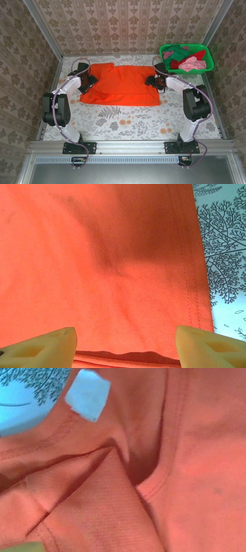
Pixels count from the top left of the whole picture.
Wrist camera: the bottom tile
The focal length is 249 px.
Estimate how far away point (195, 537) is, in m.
0.182
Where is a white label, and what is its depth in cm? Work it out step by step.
Location: (87, 396)
Edges: (78, 413), (99, 375)
Span in the image = sqrt((99 - 78)^2 + (413 - 375)^2) = 43 px
Actual span: about 2.5 cm
Distance = focal length * actual span / span in the image = 249 * 2.5 / 43 = 14.5 cm
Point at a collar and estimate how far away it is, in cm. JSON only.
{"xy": [174, 403], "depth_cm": 15.9}
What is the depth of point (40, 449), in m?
0.142
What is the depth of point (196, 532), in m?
0.181
